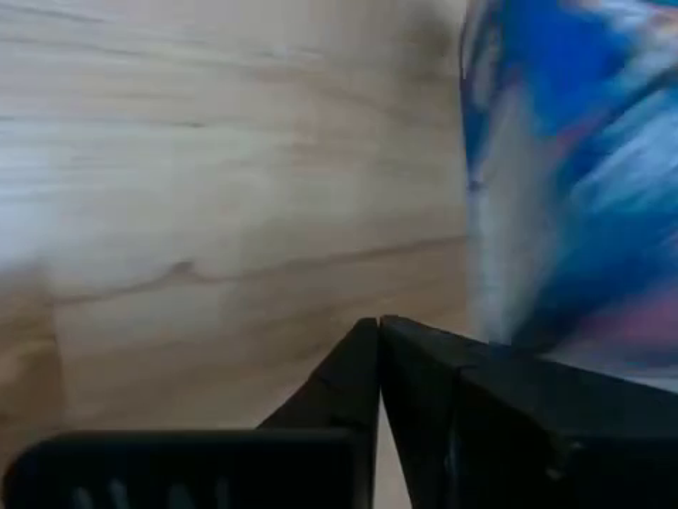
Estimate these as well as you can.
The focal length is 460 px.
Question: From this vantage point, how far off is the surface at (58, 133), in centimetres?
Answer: 6.9 centimetres

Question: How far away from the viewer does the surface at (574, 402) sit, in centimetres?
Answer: 5.0 centimetres

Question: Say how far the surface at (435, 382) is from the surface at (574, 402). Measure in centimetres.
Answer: 2.2 centimetres

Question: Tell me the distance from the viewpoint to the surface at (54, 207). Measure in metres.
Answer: 0.069 metres

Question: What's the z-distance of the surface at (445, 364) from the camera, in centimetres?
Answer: 7.1 centimetres

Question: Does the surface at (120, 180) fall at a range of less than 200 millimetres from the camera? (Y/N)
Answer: Y

